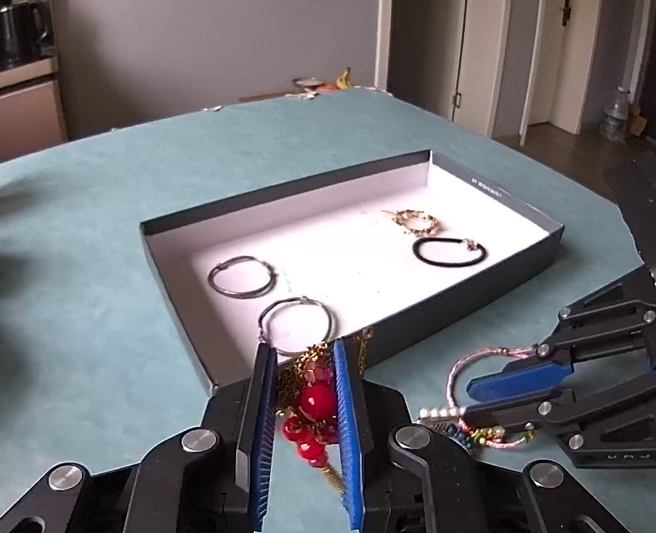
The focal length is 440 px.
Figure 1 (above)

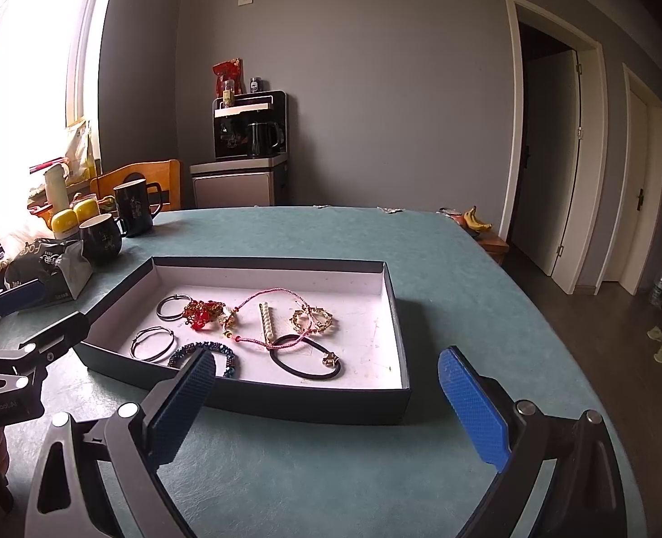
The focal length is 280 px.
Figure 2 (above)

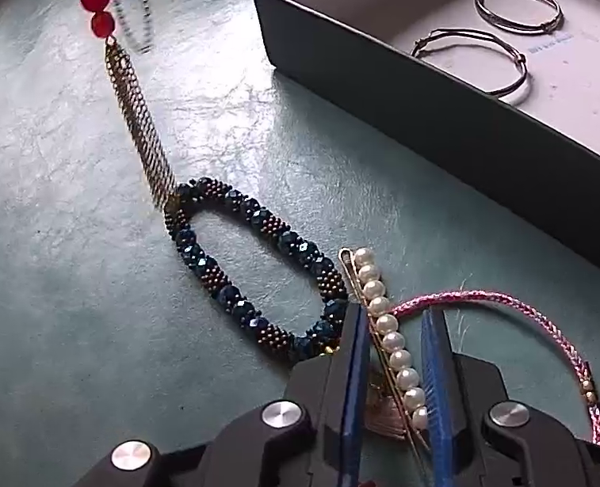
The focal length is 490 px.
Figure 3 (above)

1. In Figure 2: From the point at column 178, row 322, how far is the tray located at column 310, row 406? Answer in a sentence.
As the crow flies, the point at column 178, row 322 to the tray located at column 310, row 406 is 17.9 centimeters.
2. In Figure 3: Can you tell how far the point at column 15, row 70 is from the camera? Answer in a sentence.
Looking through the camera, the point at column 15, row 70 is about 24.9 centimeters away.
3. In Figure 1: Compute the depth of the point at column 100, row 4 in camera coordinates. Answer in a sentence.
From where the picture was taken, the point at column 100, row 4 is about 108.3 centimeters away.
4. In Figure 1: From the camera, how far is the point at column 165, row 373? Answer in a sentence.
In camera coordinates, the point at column 165, row 373 has a depth of 25.0 centimeters.
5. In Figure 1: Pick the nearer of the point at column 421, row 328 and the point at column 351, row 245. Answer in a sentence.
Between the point at column 421, row 328 and the point at column 351, row 245, the lens is nearest to the point at column 421, row 328.
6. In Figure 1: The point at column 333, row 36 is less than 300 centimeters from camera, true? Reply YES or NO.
YES
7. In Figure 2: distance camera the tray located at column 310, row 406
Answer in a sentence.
Along the camera's viewing axis, the tray located at column 310, row 406 is 15.8 centimeters out.
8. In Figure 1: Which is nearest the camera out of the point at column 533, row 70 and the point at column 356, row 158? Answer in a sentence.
Of the two, the point at column 533, row 70 and the point at column 356, row 158, the one nearest the camera is the point at column 356, row 158.
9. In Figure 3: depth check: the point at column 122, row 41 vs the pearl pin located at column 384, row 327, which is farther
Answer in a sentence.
From the camera's viewpoint, the farther of the point at column 122, row 41 and the pearl pin located at column 384, row 327 is the point at column 122, row 41.
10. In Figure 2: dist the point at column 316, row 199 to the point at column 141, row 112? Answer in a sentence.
The vector from the point at column 316, row 199 to the point at column 141, row 112 has a length of 109.3 centimeters.
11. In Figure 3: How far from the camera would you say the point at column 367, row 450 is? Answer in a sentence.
The camera's distance to the point at column 367, row 450 comes out to 11.7 centimeters.
